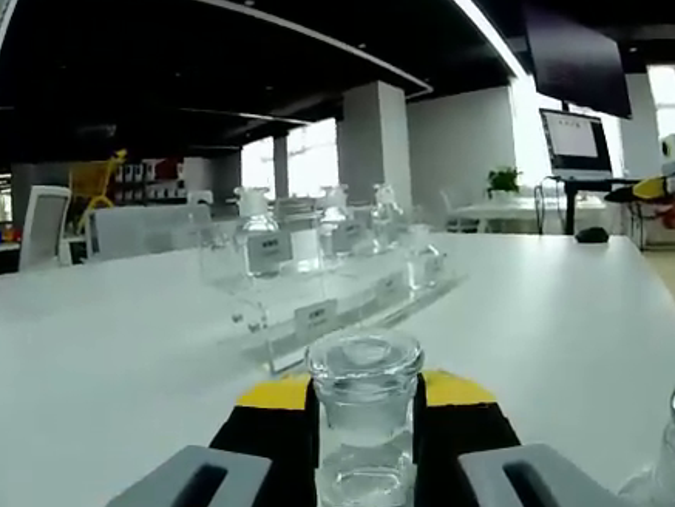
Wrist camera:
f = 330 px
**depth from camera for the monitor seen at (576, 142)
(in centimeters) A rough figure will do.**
roughly 88 centimeters

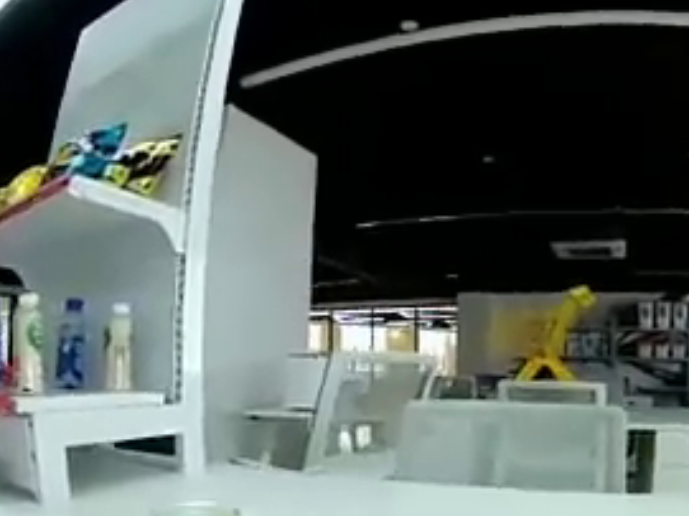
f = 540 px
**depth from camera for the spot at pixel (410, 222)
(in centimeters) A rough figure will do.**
roughly 540 centimeters

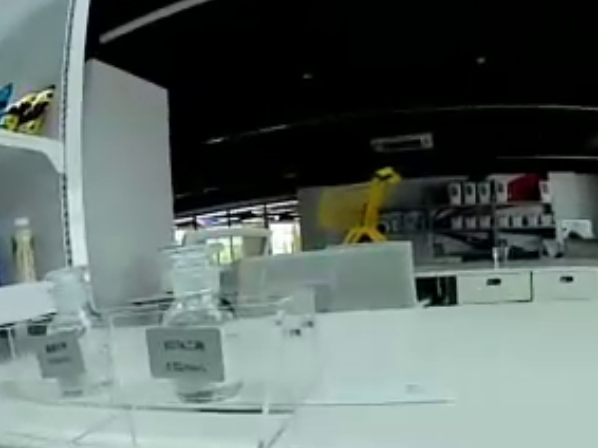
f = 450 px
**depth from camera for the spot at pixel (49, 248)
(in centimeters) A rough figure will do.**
roughly 108 centimeters

